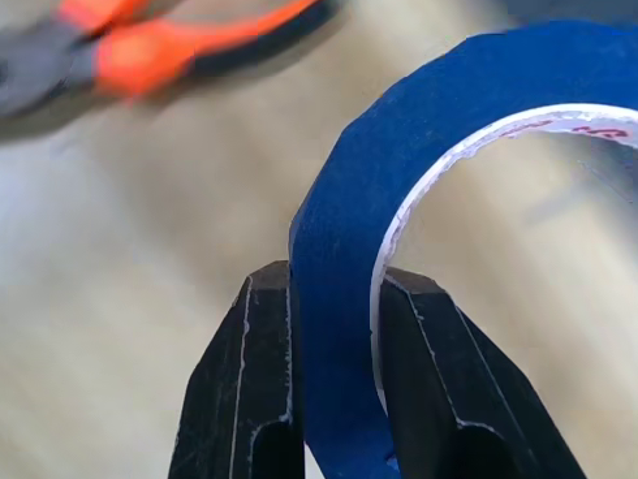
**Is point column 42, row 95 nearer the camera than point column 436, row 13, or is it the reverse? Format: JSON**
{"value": "point column 42, row 95"}

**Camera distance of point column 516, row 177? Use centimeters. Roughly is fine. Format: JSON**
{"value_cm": 27}

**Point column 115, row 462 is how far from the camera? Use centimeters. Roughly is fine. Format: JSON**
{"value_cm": 16}

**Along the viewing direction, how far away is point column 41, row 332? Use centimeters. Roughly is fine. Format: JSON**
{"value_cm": 15}

